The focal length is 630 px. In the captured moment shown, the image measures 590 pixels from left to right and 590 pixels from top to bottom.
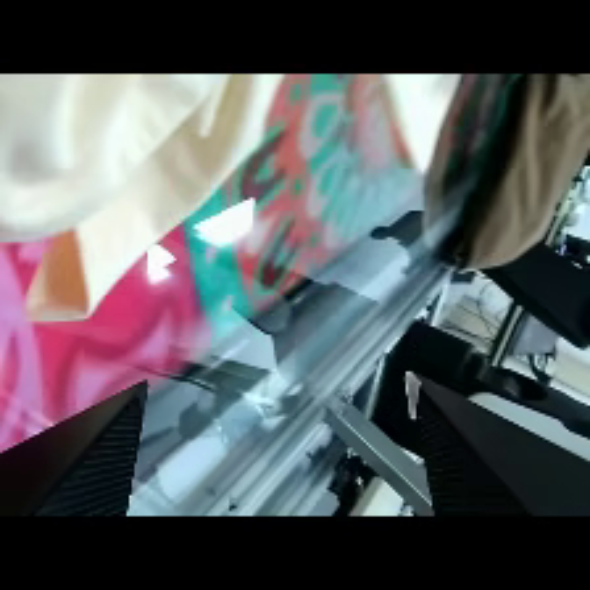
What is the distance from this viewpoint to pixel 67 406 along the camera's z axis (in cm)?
33.1

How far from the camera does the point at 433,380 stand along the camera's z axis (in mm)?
663

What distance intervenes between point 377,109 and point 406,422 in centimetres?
35.3

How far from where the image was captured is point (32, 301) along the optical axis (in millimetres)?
280

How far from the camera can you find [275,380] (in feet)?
1.496

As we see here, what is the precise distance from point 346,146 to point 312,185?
48mm

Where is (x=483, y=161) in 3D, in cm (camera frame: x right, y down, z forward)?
(25.4, -17.4, 77.1)

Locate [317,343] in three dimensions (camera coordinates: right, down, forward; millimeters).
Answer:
(35, 32, 520)

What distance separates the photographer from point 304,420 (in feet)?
1.769

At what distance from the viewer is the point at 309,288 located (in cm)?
51.7

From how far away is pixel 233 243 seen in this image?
0.408 m

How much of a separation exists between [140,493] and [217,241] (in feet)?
0.513

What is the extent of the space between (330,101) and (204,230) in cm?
13.9

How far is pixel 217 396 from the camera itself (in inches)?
16.53

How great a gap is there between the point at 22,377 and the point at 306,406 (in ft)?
0.971

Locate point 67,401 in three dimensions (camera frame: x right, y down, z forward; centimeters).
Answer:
(-10.8, 5.1, 32.9)

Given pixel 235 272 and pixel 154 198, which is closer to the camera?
pixel 154 198

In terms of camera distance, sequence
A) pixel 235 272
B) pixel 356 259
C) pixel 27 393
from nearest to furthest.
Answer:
pixel 27 393 → pixel 235 272 → pixel 356 259

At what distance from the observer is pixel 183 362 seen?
0.404 meters

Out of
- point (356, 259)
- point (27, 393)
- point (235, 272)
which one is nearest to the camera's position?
point (27, 393)

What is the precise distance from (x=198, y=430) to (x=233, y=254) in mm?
116

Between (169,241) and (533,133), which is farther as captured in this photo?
(533,133)

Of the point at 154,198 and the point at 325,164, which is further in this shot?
the point at 325,164
